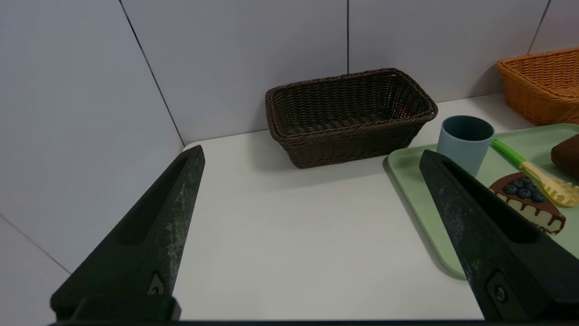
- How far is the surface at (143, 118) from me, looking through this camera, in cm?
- 53.4cm.
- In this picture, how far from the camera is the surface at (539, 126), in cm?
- 57.7cm.
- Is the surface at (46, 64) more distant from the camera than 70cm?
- no
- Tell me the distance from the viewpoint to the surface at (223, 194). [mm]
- It's about 546mm away.
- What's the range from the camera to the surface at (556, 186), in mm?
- About 442mm from the camera.
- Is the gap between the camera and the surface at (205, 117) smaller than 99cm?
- yes
